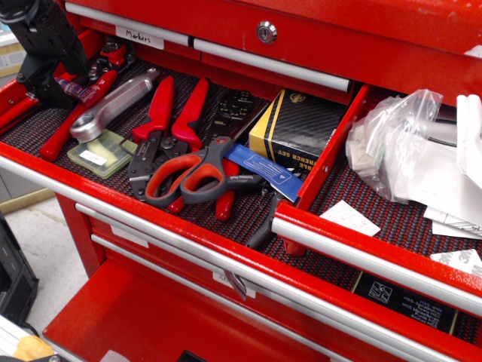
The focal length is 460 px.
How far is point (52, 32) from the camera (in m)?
0.42
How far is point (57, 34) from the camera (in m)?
0.43
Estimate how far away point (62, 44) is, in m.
0.44
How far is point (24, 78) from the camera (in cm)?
43.5
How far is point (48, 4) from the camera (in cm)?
42.0
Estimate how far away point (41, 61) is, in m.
0.45
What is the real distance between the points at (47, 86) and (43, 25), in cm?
6.1
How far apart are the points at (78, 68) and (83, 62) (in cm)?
1.3
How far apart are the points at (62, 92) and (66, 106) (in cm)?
1.7
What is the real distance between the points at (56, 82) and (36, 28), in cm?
5.9
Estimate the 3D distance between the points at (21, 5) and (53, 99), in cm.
9.3
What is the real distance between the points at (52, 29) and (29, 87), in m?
0.06
